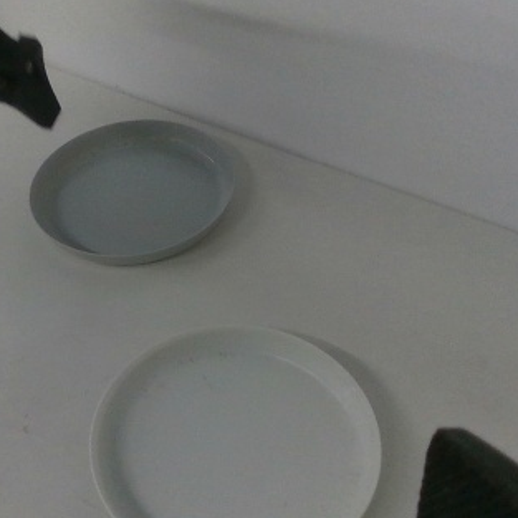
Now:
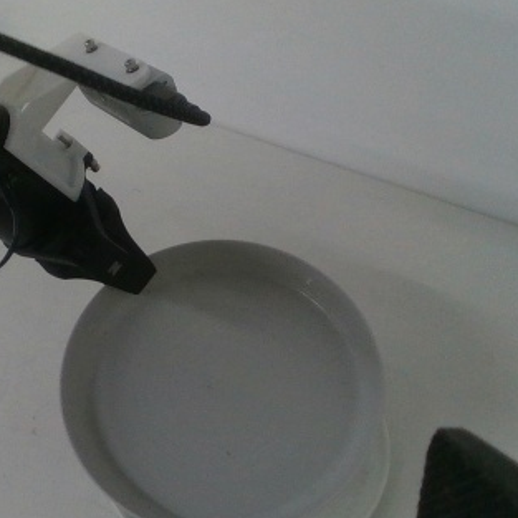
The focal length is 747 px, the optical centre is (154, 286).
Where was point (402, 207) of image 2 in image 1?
[397, 212]
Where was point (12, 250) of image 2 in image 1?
moved
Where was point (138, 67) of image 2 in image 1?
moved
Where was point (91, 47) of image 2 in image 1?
moved
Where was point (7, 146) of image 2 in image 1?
moved
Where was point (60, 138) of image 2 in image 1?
moved
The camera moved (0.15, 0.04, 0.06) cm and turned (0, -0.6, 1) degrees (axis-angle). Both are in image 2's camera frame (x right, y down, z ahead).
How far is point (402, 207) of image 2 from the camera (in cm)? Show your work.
Match in image 1: (397, 212)
Lens distortion: small
With the camera's turn undone = (397, 212) rotated by (0, 0.6, -1) degrees = (404, 207)
Shift in x = 404 − 402 = 2 px, too small to triangulate
Estimated depth ≈ 63.3 cm
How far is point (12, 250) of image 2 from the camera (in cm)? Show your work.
Match in image 1: it moved, so can't triangulate
Estimated depth ≈ 38.9 cm
